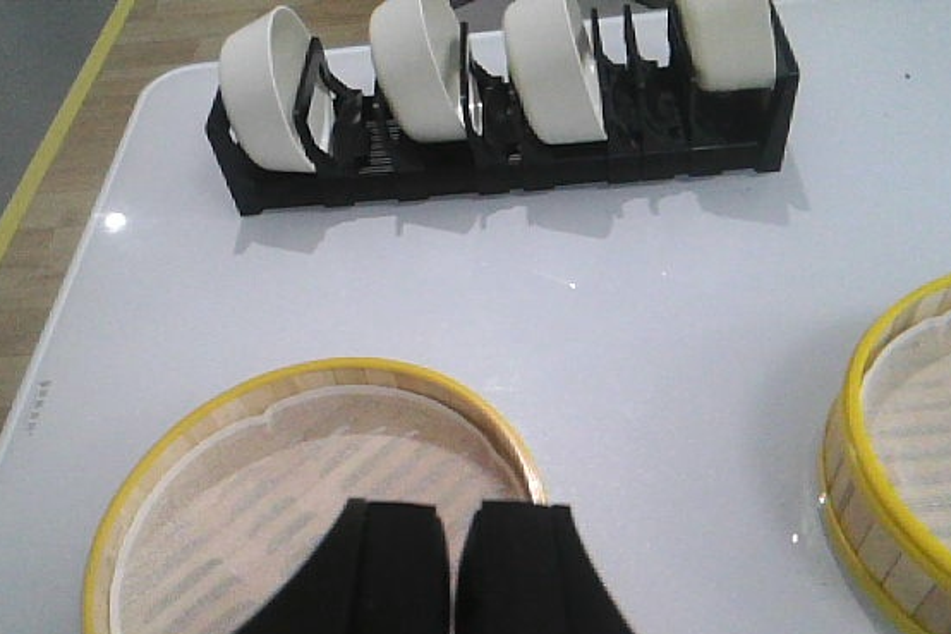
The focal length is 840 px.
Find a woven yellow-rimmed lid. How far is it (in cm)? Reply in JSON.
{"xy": [232, 499], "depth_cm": 45.8}
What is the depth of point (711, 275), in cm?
55.2
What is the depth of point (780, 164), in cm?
60.1
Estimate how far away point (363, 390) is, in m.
0.47
